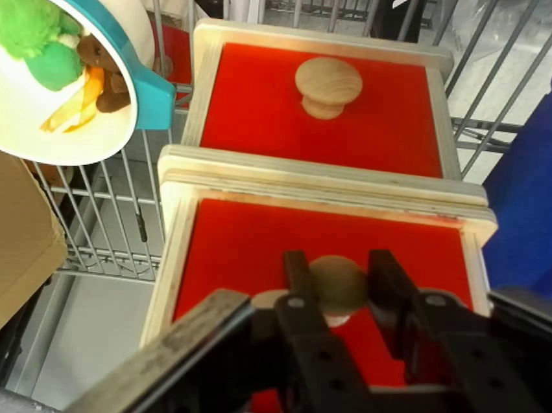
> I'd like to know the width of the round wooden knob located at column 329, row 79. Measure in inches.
1.2 in
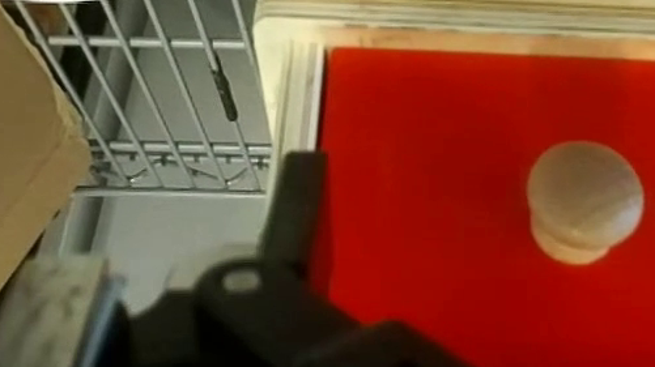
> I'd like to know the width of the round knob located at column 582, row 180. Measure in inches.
0.9 in
